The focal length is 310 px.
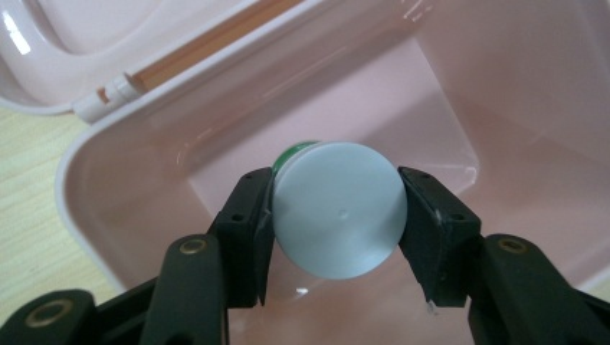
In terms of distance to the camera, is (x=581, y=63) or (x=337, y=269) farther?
(x=581, y=63)

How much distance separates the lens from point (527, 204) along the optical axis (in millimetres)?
199

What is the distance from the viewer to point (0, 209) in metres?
0.22

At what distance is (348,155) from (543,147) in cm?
17.2

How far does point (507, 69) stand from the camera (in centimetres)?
18.5

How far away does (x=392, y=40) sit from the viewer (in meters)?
0.23

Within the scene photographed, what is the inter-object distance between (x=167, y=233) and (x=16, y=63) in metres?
0.09

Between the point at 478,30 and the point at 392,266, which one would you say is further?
the point at 392,266

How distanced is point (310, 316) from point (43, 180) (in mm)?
217

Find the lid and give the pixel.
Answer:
[108, 36]

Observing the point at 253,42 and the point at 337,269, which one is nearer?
the point at 337,269

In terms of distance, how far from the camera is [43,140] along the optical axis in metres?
0.21

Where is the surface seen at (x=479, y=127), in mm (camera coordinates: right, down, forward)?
(130, -34, 232)

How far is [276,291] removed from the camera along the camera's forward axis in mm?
246

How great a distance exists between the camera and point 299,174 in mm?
80

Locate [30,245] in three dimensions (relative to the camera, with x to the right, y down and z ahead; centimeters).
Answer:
(-19.5, 5.2, 22.1)

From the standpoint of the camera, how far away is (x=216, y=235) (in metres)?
0.07

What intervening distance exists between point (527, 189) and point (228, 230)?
0.21m
